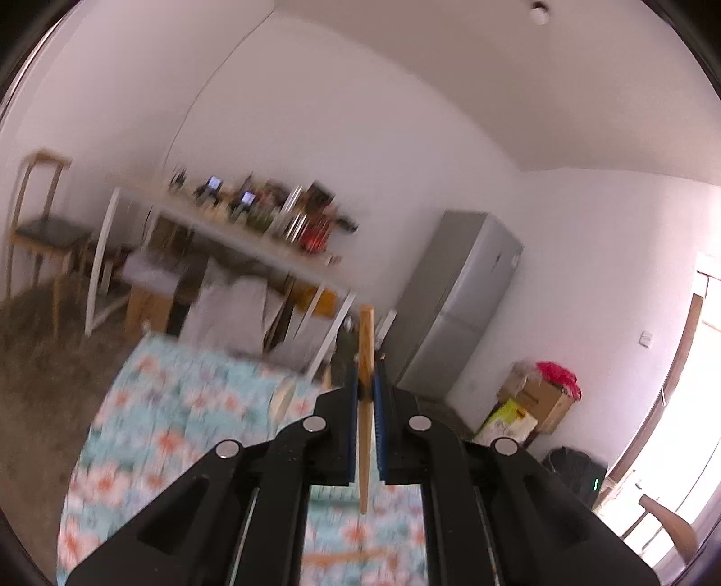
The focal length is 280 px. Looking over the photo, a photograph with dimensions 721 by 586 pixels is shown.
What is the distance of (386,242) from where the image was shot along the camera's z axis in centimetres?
237.7

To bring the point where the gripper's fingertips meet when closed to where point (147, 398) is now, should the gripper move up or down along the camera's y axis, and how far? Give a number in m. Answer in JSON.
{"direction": "down", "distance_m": 0.113}

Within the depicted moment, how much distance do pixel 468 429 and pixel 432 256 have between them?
1.53 m

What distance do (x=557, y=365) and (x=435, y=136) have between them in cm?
220.7

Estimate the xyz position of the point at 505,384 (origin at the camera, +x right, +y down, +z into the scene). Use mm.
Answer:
(967, 541, 1606)

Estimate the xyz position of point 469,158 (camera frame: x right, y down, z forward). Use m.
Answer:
(1.100, -1.458, 2.372)

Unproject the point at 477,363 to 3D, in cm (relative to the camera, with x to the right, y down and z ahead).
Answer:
(104.7, 53.5, 228.6)

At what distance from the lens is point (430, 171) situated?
7.577ft

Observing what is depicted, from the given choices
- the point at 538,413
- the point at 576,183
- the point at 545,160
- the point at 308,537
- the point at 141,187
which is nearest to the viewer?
the point at 308,537

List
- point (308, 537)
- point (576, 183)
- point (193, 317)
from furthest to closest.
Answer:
point (576, 183) → point (193, 317) → point (308, 537)

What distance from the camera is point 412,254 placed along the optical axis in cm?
249.1

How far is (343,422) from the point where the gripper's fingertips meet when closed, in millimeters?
45

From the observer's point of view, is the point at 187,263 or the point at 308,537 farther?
the point at 187,263

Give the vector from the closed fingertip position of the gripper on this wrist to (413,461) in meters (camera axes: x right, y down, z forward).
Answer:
(0.016, 0.013, -0.058)

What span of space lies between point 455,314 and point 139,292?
207.7 cm

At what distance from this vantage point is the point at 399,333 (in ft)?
7.70

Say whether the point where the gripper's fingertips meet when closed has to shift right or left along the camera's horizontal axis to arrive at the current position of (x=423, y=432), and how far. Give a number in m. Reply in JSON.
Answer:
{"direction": "right", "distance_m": 0.020}

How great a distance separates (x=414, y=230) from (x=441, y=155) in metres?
0.81

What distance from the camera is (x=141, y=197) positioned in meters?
0.73

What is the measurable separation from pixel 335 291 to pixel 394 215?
4.926ft

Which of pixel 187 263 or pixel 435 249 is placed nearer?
pixel 187 263

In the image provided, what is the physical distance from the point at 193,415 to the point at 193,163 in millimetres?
2186

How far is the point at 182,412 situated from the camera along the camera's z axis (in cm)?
33.5

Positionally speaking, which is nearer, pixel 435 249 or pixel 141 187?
pixel 141 187

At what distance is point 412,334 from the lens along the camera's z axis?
7.228ft

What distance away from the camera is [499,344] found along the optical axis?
2.15m

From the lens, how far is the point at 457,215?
7.300 feet
